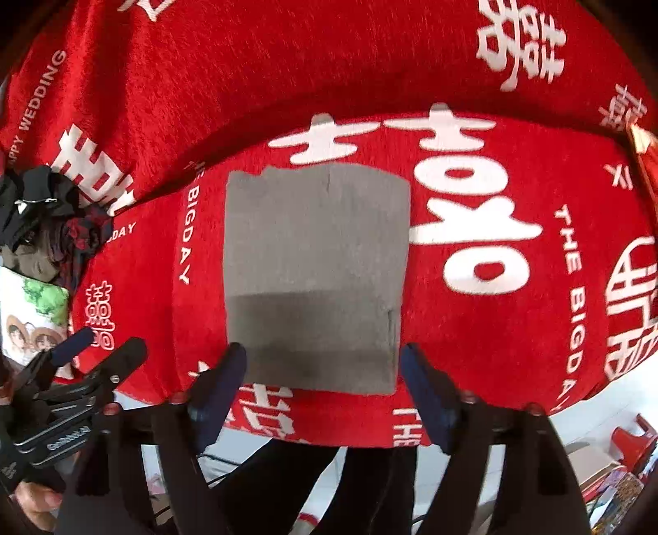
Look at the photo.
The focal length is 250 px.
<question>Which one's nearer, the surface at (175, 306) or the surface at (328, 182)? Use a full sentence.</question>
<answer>Between the surface at (175, 306) and the surface at (328, 182), the one that comes first in depth is the surface at (328, 182).</answer>
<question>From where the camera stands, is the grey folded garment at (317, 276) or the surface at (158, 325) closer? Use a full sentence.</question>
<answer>In this photo, of the grey folded garment at (317, 276) and the surface at (158, 325), the one closer to the camera is the grey folded garment at (317, 276).</answer>
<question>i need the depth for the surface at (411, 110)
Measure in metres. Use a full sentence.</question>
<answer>The estimated depth of the surface at (411, 110) from the camera is 0.323 metres.</answer>
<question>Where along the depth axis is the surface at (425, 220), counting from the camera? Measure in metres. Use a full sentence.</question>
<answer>The z-distance from the camera to the surface at (425, 220) is 0.291 metres.</answer>
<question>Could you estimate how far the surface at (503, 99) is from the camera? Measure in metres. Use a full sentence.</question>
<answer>The image puts the surface at (503, 99) at a depth of 0.252 metres.</answer>
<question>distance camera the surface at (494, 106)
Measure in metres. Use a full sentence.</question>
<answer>From where the picture was taken, the surface at (494, 106) is about 0.275 metres away.</answer>
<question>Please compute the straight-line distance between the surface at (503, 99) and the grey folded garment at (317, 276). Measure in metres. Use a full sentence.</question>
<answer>distance from the surface at (503, 99) to the grey folded garment at (317, 276) is roughly 0.422 metres</answer>
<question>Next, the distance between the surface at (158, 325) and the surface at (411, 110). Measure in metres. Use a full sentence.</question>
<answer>The surface at (158, 325) and the surface at (411, 110) sit about 0.595 metres from each other.</answer>
